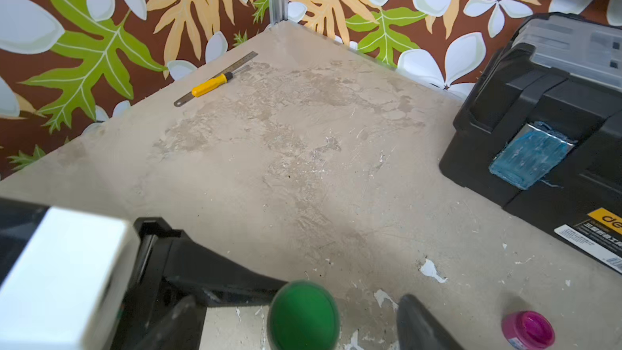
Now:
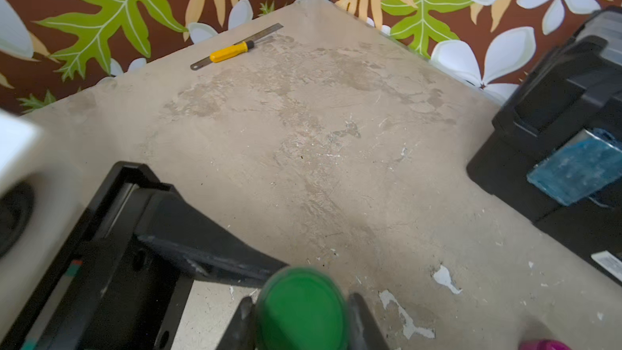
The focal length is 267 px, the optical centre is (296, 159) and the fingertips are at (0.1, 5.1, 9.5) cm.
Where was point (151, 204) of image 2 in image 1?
[172, 250]
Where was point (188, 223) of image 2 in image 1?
[203, 261]
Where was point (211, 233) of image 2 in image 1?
[221, 264]
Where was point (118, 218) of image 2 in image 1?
[146, 265]
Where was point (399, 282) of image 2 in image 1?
[390, 280]
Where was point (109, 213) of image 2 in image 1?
[138, 263]
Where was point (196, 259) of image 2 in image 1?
[211, 289]
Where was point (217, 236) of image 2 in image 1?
[225, 266]
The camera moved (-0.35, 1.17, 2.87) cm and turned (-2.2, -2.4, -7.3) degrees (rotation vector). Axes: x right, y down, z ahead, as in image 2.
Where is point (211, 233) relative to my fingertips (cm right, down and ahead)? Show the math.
Same point in image 1: (221, 264)
Lens distortion: small, but non-square pixels can throw off triangulation
Depth by eye: about 11.4 cm
Right of the camera: about -3.6 cm
Down from the camera: about 2.9 cm
Offset = (right, down, depth) - fingertips = (-3.6, 2.9, 11.4) - (0.1, 5.1, 9.5) = (-3.7, -2.2, 1.9) cm
Is that point where the fingertips would close? no
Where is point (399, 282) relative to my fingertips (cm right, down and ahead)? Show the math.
Same point in image 1: (390, 280)
Lens distortion: small, but non-square pixels can throw off triangulation
Depth by eye: about 30.2 cm
Right of the camera: about 11.6 cm
Down from the camera: about 13.0 cm
Offset = (right, down, depth) - fingertips = (11.6, 13.0, 30.2) - (0.1, 5.1, 9.5) = (11.5, 7.9, 20.7) cm
Is that point where the fingertips would close? no
